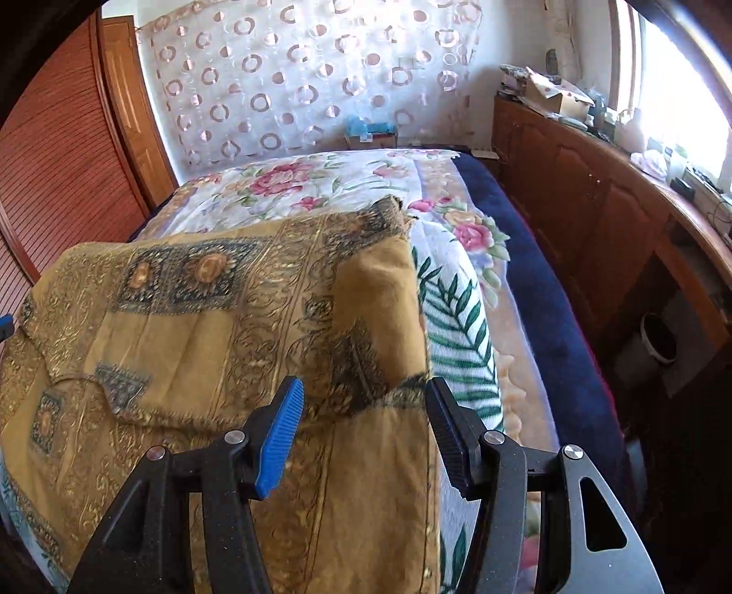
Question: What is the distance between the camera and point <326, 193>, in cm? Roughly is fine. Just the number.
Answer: 91

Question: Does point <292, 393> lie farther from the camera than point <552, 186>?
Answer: no

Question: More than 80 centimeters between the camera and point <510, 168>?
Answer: yes

